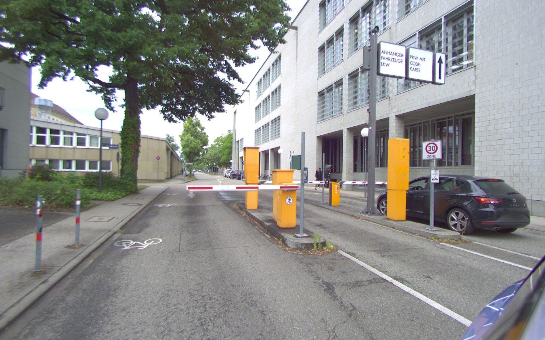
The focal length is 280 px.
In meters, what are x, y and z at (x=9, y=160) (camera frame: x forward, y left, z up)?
(16.75, 15.40, 0.37)

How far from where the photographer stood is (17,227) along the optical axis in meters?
6.25

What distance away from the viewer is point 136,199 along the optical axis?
13109 millimetres

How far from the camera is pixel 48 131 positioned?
3002 cm

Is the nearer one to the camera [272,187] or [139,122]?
[272,187]

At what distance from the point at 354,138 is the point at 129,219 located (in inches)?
877

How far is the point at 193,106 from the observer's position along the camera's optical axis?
20860mm

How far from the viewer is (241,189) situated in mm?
6091

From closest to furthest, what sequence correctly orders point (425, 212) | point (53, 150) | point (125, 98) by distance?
point (425, 212)
point (125, 98)
point (53, 150)

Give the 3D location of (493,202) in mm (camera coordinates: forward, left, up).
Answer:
(6447, -5142, -796)

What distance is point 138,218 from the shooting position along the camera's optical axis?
28.0 feet

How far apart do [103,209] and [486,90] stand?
1541 cm

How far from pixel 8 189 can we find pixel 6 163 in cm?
993

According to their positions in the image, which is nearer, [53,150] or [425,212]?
[425,212]

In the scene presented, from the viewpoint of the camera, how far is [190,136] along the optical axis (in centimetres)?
4635

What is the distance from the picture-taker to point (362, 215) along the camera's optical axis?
343 inches

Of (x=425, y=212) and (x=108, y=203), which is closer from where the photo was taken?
(x=425, y=212)

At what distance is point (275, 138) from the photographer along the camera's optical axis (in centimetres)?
4004

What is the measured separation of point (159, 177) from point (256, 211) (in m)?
26.9

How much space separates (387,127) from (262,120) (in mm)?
27925

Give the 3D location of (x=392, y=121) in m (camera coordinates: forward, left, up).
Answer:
(17.01, -7.49, 2.66)

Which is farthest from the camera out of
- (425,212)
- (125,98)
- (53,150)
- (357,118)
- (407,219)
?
(53,150)

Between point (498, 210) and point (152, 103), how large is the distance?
2216 cm
